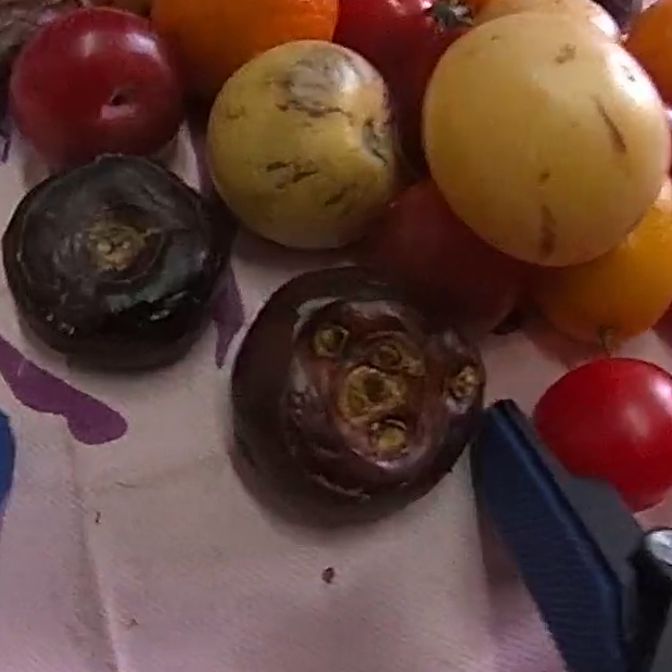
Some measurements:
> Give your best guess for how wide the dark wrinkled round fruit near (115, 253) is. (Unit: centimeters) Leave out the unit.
4.1
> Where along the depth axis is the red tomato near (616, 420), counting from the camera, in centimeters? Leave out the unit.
9.6
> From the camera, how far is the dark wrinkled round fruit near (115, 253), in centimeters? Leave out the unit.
11.9
